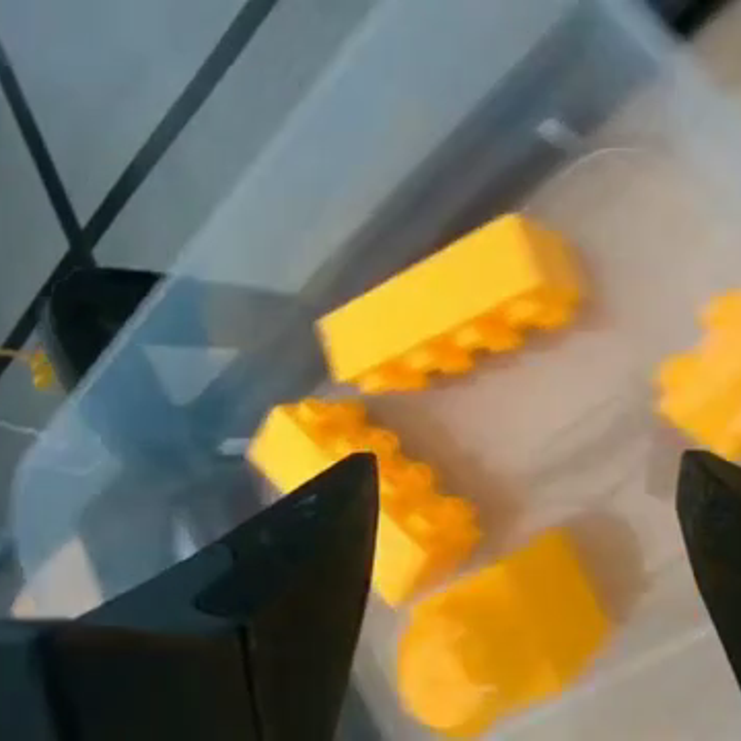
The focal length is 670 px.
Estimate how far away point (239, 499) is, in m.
0.240
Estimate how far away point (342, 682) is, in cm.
8.7
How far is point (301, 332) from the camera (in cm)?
20.2
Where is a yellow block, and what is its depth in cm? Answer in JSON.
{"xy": [492, 287], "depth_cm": 15.8}
